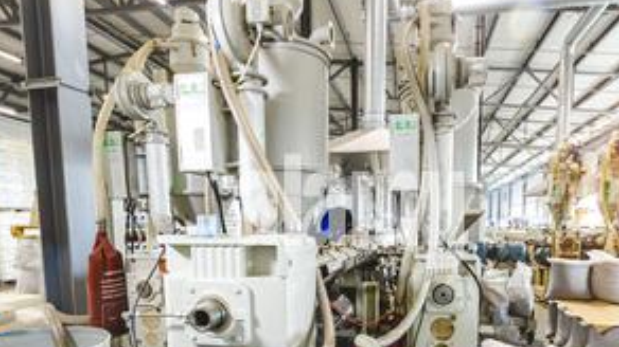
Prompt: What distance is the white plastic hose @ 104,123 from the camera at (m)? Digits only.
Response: 2.49

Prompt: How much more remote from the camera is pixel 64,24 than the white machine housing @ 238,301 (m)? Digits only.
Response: 0.76

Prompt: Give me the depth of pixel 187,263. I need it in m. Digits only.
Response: 1.85

